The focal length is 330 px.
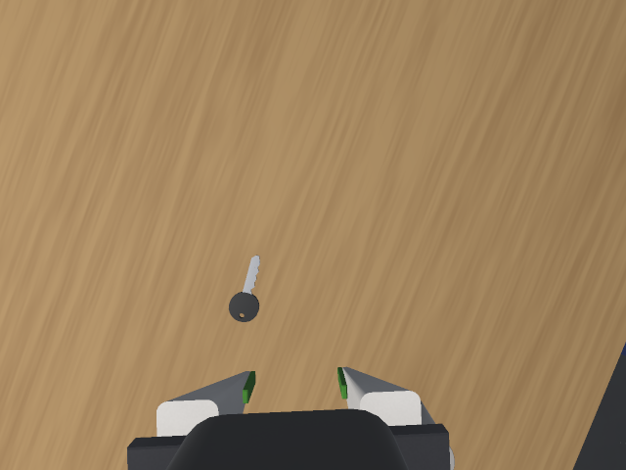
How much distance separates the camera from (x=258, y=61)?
0.831 ft

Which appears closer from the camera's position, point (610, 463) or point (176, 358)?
point (176, 358)

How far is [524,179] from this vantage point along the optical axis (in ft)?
0.854

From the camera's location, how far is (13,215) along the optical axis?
255 mm

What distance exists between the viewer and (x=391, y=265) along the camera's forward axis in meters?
0.262

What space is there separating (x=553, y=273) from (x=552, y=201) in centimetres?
5.8

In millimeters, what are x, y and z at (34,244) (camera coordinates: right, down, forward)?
(-217, 7, 257)

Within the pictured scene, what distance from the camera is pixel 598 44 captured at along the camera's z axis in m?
0.257

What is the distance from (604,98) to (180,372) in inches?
15.71

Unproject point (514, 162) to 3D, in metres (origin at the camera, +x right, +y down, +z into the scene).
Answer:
(0.159, -0.057, 0.260)

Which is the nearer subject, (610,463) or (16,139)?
(16,139)

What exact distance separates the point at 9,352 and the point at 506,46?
457 mm

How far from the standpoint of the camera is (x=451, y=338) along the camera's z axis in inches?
10.42

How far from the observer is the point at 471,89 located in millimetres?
257

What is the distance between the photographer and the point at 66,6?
25.0 centimetres

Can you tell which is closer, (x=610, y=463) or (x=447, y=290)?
(x=447, y=290)

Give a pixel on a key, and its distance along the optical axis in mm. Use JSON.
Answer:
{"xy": [245, 297], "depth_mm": 258}

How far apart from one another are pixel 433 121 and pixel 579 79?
0.119 metres
